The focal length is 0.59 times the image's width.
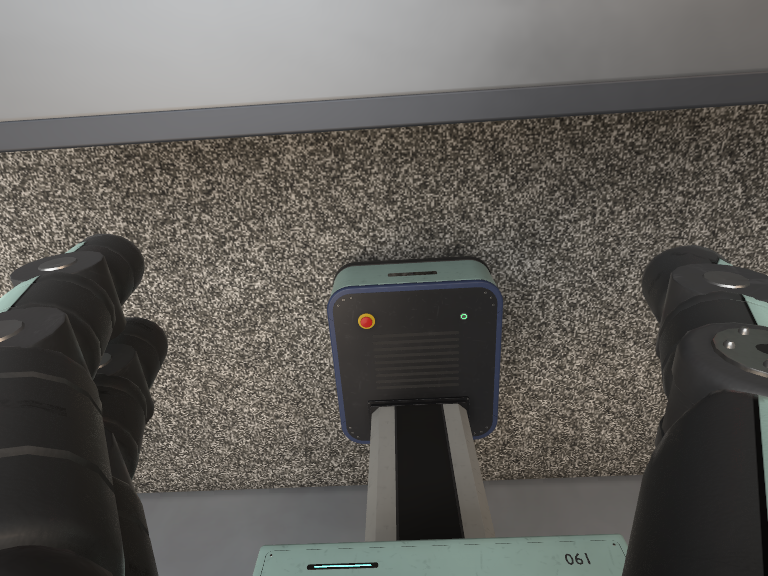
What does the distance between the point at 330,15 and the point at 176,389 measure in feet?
5.017

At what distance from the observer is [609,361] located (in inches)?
64.53

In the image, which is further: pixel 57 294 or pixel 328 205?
pixel 328 205

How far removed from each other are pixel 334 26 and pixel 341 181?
85.2 centimetres

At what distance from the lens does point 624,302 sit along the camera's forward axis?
5.069ft

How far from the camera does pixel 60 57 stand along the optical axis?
1.840ft

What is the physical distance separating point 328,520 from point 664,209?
1577 mm

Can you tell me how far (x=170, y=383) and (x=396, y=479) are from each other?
99.9 centimetres

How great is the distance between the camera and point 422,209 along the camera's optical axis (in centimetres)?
142.5

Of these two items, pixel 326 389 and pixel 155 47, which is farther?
pixel 326 389

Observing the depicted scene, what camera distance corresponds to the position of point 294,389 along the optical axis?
170.4cm

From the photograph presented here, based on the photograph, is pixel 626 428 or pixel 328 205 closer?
pixel 328 205

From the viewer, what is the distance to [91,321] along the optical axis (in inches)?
4.10

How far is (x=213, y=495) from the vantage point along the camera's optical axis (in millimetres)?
1891

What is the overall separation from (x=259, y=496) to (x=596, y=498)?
51.75 inches

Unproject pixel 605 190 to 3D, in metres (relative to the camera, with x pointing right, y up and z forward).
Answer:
(0.666, 0.293, 1.395)

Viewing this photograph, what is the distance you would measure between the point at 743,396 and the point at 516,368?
1.655 metres

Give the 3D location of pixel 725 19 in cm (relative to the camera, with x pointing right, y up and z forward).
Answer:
(39.5, 31.0, 53.7)

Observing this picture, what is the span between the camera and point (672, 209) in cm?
141.6

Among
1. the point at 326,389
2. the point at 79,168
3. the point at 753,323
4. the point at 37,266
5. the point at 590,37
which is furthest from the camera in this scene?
the point at 326,389

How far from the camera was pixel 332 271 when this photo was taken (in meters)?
1.512

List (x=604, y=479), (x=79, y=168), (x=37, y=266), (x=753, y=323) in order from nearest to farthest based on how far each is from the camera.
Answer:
1. (x=753, y=323)
2. (x=37, y=266)
3. (x=79, y=168)
4. (x=604, y=479)

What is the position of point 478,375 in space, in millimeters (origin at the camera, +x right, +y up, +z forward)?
(277, -256, 1360)
